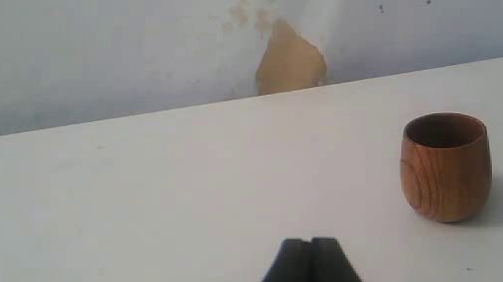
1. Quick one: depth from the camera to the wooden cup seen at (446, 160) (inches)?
14.8 in
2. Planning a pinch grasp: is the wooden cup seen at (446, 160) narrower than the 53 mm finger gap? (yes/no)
no
